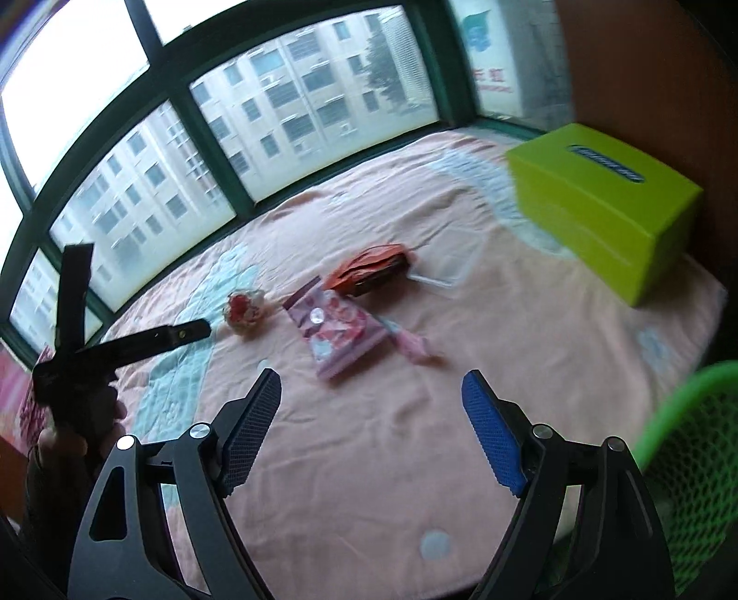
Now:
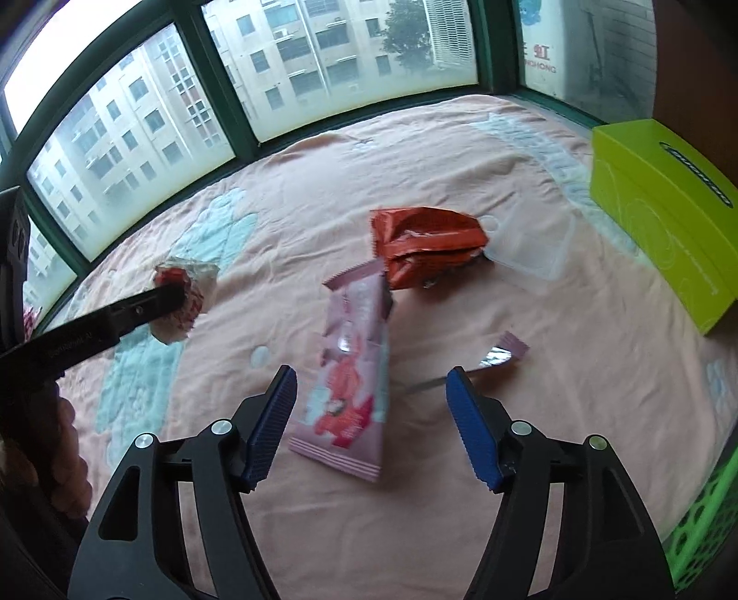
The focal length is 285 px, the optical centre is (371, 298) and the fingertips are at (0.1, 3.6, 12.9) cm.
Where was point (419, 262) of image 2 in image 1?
[348, 278]
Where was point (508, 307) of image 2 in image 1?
[430, 311]
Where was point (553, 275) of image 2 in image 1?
[460, 281]
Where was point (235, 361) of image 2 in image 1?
[245, 371]
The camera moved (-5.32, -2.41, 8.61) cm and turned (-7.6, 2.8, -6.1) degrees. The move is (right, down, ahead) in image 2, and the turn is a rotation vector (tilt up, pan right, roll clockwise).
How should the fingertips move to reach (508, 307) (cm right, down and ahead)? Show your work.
In image 1: (430, 311)
Lens distortion: too large to triangulate
Depth by eye ≈ 18.8 cm
Right of the camera ≈ 9.8 cm
Down from the camera ≈ 0.7 cm
Offset = (right, down, depth) − fingertips = (9.8, 0.7, 18.8) − (0.1, 3.6, 12.9) = (9.7, -2.9, 5.9) cm
Would closing now pinch that exact spot? no
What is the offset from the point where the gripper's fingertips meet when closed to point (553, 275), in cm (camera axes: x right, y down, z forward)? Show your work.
In image 1: (460, 281)
Lens distortion: too large to triangulate
Depth by eye ≈ 19.2 cm
Right of the camera ≈ 14.4 cm
Down from the camera ≈ -1.8 cm
Offset = (right, down, depth) − fingertips = (14.4, -1.8, 19.2) − (0.1, 3.6, 12.9) = (14.3, -5.4, 6.3) cm
Would closing now pinch that exact spot? no
